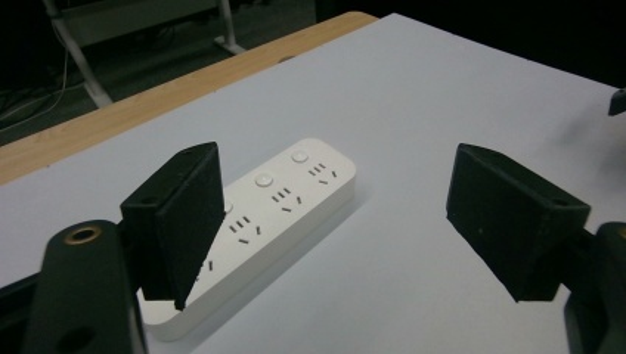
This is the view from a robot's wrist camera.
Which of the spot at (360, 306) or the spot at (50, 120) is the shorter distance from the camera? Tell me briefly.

Pretty sure it's the spot at (360, 306).

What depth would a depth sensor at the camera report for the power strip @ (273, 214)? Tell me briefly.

25.3 centimetres, roughly.

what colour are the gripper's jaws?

the gripper's jaws are black.

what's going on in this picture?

a white power strip with several outlets and round buttons lies on a pale tabletop between the two dark jaws of a gripper.

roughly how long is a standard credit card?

a standard credit card is about 8.6 cm long.

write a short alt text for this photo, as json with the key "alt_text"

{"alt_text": "gripper jaws open above a white power strip on a pale table"}

